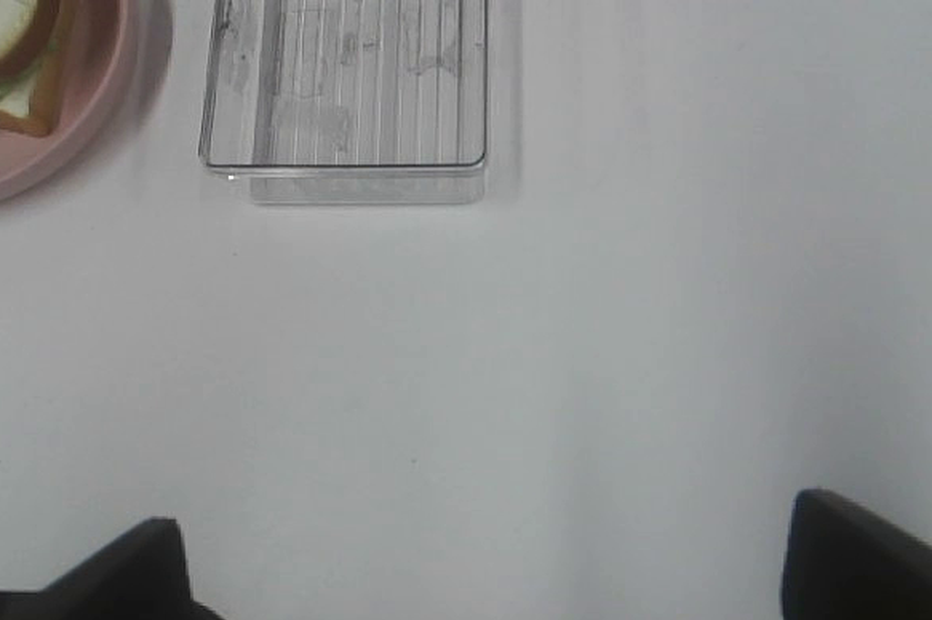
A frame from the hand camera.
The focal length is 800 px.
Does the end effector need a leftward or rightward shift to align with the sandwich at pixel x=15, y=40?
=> left
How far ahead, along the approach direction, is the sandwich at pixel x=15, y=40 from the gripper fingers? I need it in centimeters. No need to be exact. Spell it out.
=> thirty-three centimetres
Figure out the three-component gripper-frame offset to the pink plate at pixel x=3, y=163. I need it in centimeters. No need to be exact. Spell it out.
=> left twenty-three centimetres, then up two centimetres, then forward thirty-two centimetres
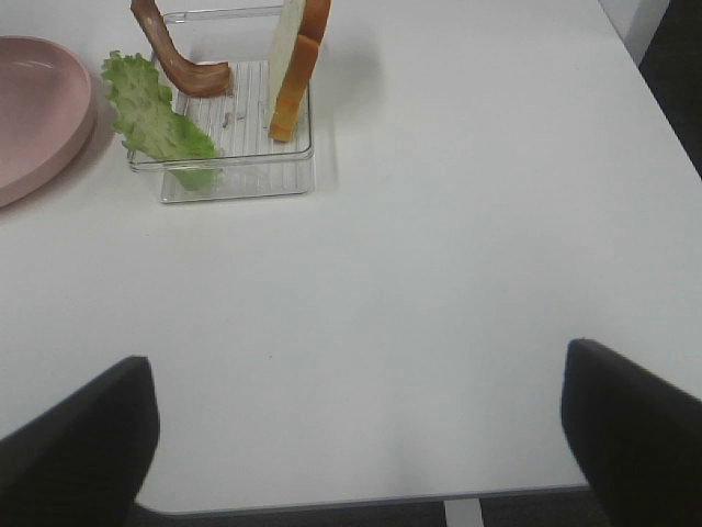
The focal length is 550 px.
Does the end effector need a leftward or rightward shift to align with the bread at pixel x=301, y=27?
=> left
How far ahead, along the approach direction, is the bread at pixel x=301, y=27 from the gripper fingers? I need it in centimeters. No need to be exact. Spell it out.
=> thirty centimetres
